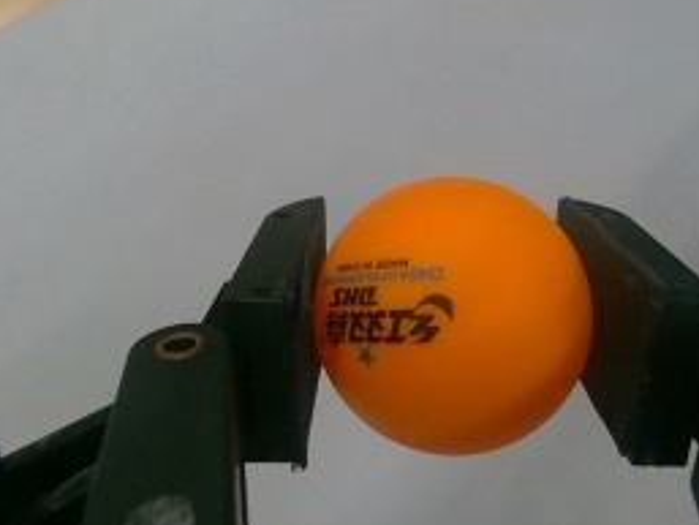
Is the surface at (x=461, y=510) set back farther from the camera than the surface at (x=433, y=167)? Reply YES or NO. -> NO
What is the depth value of the orange ball at pixel (x=455, y=314), in inches? Round it. Just the number. -> 3
Estimate the true distance between the orange ball at pixel (x=455, y=314) and the surface at (x=371, y=447). I need it in inches. Round it. Just the number. -> 6
how far away is the surface at (x=371, y=447) from the camera in this shot
I need it in inches. Round it. Just the number. -> 8
Range to the surface at (x=164, y=352), in inches? Round it. Just the number. -> 3
please estimate depth for the surface at (x=684, y=55)
I need it in inches. Round it. Just the number. -> 12
